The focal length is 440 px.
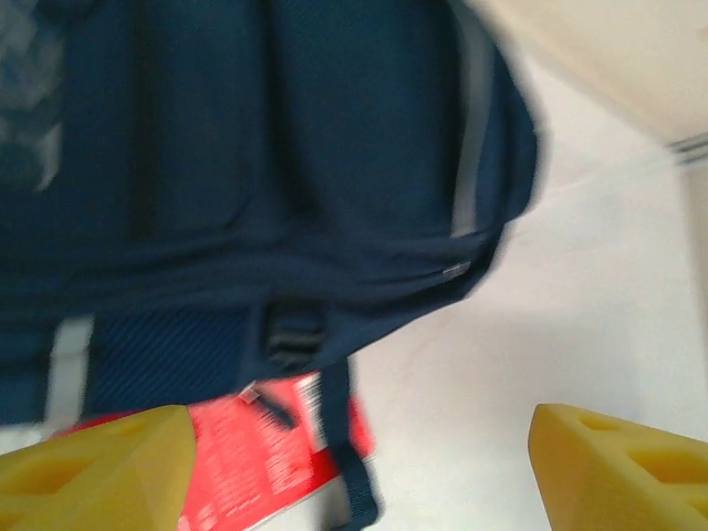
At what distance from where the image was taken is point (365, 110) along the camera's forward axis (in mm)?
214

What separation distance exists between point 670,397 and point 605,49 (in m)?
0.43

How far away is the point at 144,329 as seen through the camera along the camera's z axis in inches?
7.01

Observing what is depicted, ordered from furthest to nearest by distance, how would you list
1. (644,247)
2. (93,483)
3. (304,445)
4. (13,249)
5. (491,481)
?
(644,247)
(491,481)
(304,445)
(13,249)
(93,483)

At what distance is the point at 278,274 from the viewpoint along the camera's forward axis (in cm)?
18.8

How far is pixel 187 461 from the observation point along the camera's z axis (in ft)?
0.30

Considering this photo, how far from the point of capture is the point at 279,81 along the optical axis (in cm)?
18.6

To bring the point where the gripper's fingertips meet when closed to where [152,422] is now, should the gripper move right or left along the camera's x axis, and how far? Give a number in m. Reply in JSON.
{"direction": "left", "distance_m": 0.040}

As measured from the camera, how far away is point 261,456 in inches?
9.28

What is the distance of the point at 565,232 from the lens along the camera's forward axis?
0.46 metres

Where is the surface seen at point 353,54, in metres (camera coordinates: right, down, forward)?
(-0.001, -0.104, 0.214)

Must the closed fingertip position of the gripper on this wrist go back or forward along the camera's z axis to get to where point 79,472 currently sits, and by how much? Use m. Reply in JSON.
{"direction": "back", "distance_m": 0.023}

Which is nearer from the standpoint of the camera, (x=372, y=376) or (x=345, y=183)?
(x=345, y=183)

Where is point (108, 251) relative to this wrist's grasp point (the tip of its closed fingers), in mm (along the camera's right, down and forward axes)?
(-86, -39, 54)

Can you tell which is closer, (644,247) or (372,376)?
(372,376)

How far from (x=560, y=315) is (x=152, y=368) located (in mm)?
379

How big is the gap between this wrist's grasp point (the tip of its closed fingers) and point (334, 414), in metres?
0.18

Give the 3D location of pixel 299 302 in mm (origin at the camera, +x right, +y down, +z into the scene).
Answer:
(-28, 19, 219)

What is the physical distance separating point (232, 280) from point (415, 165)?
11.3cm

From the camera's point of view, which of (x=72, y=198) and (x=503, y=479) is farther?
(x=503, y=479)

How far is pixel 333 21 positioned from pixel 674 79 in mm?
565

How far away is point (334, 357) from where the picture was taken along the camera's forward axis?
0.810 feet

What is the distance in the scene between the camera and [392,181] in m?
0.22

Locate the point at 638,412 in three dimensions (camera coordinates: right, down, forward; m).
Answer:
(0.318, 0.165, 0.481)

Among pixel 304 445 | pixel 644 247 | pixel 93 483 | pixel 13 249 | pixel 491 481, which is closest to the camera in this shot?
pixel 93 483

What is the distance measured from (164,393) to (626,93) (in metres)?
0.67

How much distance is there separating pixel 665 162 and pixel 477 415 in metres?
0.56
